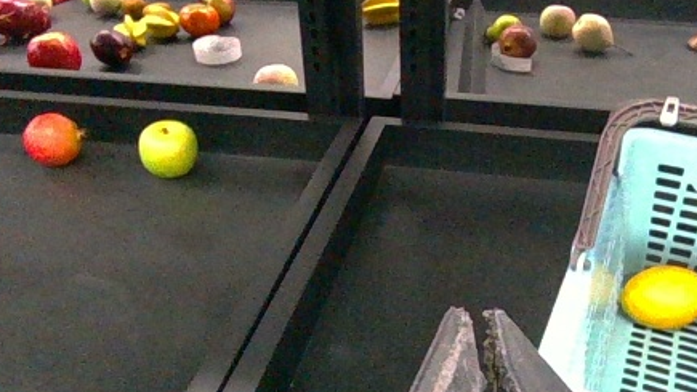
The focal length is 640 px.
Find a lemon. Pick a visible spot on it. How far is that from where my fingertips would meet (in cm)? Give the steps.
Where the fingertips would meet: pixel (475, 309), depth ≈ 10.2 cm
Lemon: pixel (665, 296), depth ≈ 64.2 cm
Forward = object depth − fingertip depth = 64.2 − 10.2 = 54.0 cm
Right of the fingertips ≈ 24.7 cm
Down from the fingertips ≈ 8.6 cm
Total distance = √(forward² + right² + down²) = √(54.0² + 24.7² + 8.6²) = 60.0 cm
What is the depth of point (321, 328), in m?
0.680
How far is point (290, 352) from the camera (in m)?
0.614
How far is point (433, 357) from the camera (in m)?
0.082
